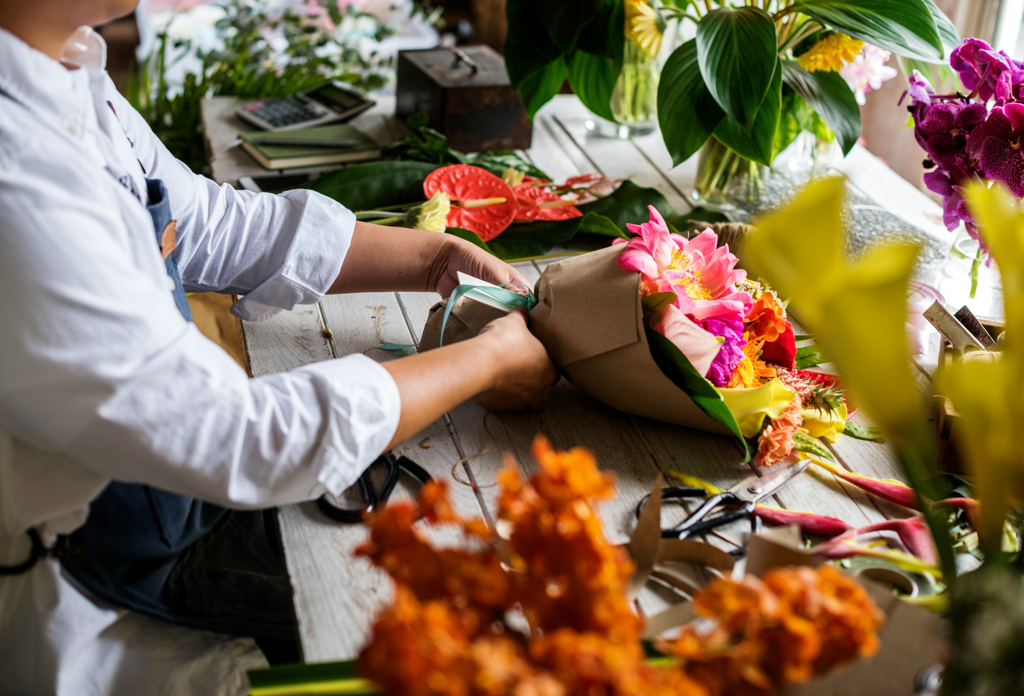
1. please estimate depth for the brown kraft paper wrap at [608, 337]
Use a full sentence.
The brown kraft paper wrap at [608, 337] appears at a camera distance of 975 mm.
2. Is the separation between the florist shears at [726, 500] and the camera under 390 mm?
no
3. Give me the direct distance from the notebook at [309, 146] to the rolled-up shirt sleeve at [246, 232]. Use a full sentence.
The notebook at [309, 146] and the rolled-up shirt sleeve at [246, 232] are 464 mm apart.
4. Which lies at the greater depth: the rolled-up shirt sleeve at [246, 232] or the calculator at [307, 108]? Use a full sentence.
From the camera's viewpoint, the farther of the rolled-up shirt sleeve at [246, 232] and the calculator at [307, 108] is the calculator.
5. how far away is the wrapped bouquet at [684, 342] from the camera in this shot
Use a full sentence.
Along the camera's viewing axis, the wrapped bouquet at [684, 342] is 954 mm out.
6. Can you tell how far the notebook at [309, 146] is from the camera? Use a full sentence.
In camera coordinates, the notebook at [309, 146] has a depth of 1541 mm.
